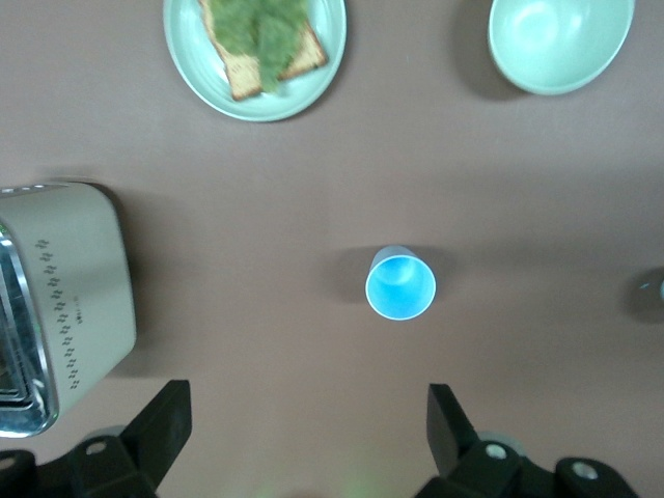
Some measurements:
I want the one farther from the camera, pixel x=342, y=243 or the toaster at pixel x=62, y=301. Pixel x=342, y=243
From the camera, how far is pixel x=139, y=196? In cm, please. 52.2 cm
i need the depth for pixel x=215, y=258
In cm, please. 54.0 cm
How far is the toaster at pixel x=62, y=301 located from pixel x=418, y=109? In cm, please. 44.3 cm
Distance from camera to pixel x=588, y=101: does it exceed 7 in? Yep
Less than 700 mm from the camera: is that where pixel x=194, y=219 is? Yep
